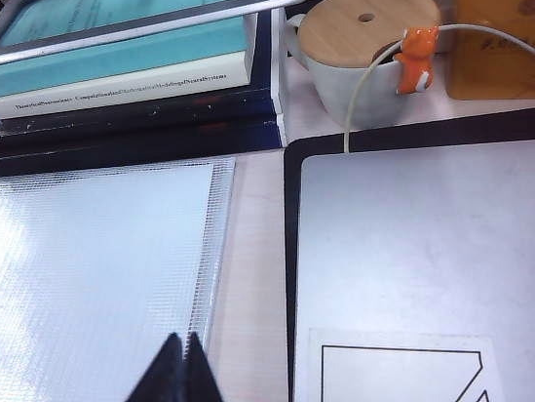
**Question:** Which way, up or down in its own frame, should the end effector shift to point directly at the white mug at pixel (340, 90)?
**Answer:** You'd move down.

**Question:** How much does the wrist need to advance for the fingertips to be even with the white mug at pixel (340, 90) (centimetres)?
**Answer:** The white mug at pixel (340, 90): 25.9 centimetres.

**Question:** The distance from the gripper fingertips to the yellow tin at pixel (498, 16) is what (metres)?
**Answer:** Roughly 0.322 metres.

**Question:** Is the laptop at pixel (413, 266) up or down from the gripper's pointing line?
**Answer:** It's down in the gripper's frame.

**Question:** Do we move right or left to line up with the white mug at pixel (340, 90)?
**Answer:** It's right for the white mug at pixel (340, 90).

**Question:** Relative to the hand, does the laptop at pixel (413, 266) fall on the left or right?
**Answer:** The laptop at pixel (413, 266)? right.

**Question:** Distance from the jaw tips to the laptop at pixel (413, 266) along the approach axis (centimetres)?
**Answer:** Around 12.8 centimetres to go.

